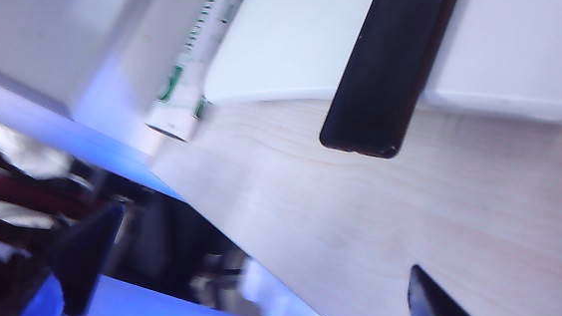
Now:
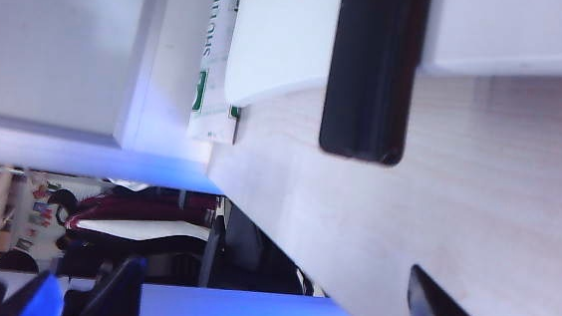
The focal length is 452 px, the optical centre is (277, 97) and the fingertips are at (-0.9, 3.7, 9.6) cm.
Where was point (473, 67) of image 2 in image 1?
[466, 99]
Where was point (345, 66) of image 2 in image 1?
[356, 82]
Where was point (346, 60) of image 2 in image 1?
[358, 77]
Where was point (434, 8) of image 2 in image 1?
[442, 54]
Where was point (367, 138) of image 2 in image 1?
[371, 134]
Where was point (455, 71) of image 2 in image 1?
[449, 100]
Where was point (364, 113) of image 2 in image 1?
[371, 117]
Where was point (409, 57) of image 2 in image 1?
[418, 83]
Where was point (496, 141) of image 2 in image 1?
[454, 163]
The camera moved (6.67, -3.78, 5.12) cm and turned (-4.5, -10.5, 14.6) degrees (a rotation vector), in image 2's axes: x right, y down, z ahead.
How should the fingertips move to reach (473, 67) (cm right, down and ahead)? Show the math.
Same point in image 1: (466, 99)
Lens distortion: small
With the camera's turn undone = (466, 99) rotated by (4.5, 10.5, -14.6) degrees = (562, -2)
Disparity in x = 562 - 473 = 89 px
Pixels from centre = 562 - 277 = 285 px
Depth = (focal length * move right - pixels from centre * move ahead) / disparity = (452 * 6.67 - 285 * 5.12) / 89 = (3014.84 - 1459.2) / 89 = 1555.64 / 89 = 17.5 cm
Right of the camera = (x - centre x) * depth / focal length = (473 - 277) * 17.5 / 452 = 7.6 cm
Down from the camera = (y - centre y) * depth / focal length = (67 - 97) * 17.5 / 452 = -1.2 cm
From the fingertips = (right, down, depth) - fingertips = (7.6, -1.2, 17.5) - (-0.9, 3.7, 9.6) = (8.5, -4.9, 7.9) cm
Is that point where the fingertips would close? no
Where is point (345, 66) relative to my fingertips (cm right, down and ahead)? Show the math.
Same point in image 1: (356, 82)
Lens distortion: small
With the camera's turn undone = (356, 82) rotated by (4.5, 10.5, -14.6) degrees = (434, 13)
Disparity in x = 434 - 345 = 89 px
Pixels from centre = 434 - 277 = 157 px
Depth = (focal length * move right - pixels from centre * move ahead) / disparity = (452 * 6.67 - 157 * 5.12) / 89 = (3014.84 - 803.84) / 89 = 2211 / 89 = 24.8 cm
Right of the camera = (x - centre x) * depth / focal length = (345 - 277) * 24.8 / 452 = 3.7 cm
Down from the camera = (y - centre y) * depth / focal length = (66 - 97) * 24.8 / 452 = -1.7 cm
From the fingertips = (right, down, depth) - fingertips = (3.7, -1.7, 24.8) - (-0.9, 3.7, 9.6) = (4.6, -5.4, 15.2) cm
Is that point where the fingertips would close? no
